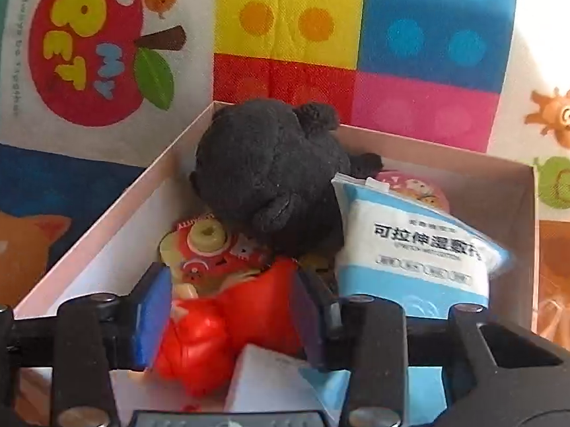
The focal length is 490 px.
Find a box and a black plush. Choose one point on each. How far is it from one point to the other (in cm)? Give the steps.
Box: pixel (492, 193), depth ≈ 24.1 cm
Black plush: pixel (268, 158), depth ≈ 22.7 cm
Offset in the image plane ≈ 12.7 cm
Depth offset = 24.1 - 22.7 = 1.4 cm
Distance = sqrt(offset in the image plane^2 + depth offset^2) = sqrt(12.7^2 + 1.4^2) = 12.8 cm
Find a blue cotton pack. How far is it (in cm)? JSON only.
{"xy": [411, 253], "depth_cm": 18.0}
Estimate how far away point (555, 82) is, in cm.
27.0
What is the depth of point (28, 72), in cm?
39.0
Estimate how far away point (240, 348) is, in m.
0.194
